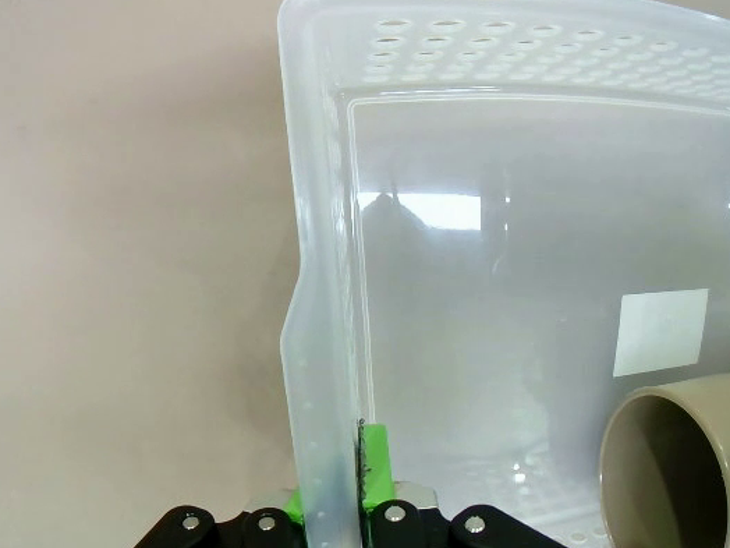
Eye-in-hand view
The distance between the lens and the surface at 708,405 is 14.2 centimetres.
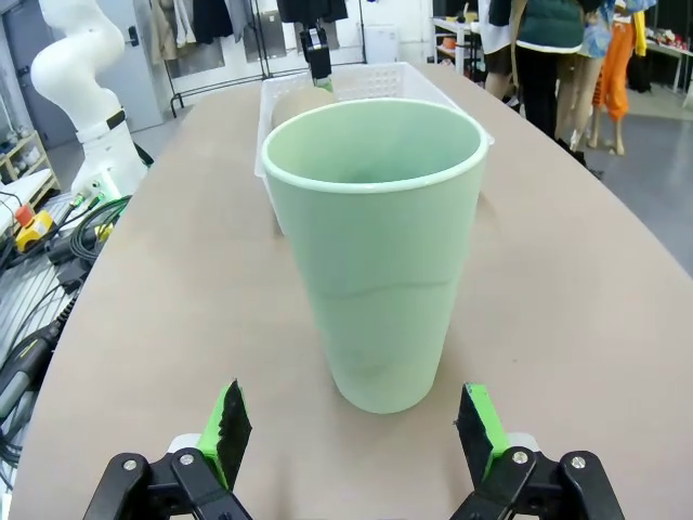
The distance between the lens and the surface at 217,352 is 27.3 centimetres.
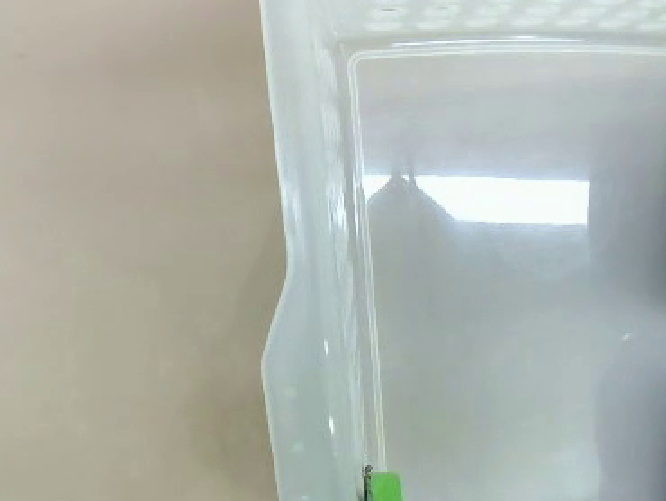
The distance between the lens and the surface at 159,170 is 18.3 centimetres.
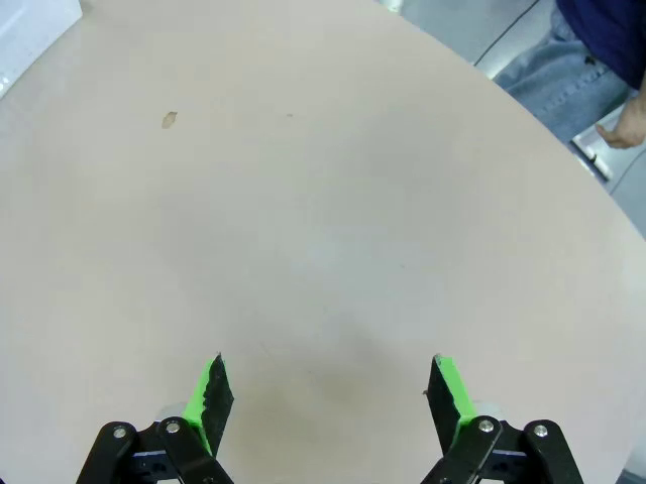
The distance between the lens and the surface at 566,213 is 29.8 centimetres.
